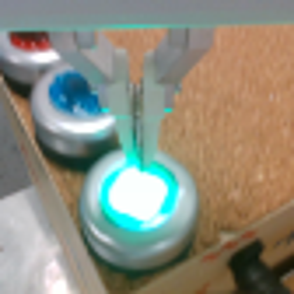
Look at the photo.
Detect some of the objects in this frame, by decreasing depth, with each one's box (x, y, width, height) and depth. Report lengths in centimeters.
1. black plastic part: [228, 242, 62, 52]; 27.3 cm
2. glowing green button light: [102, 164, 76, 67]; 19.7 cm
3. blue silver button light: [80, 150, 120, 120]; 19.1 cm

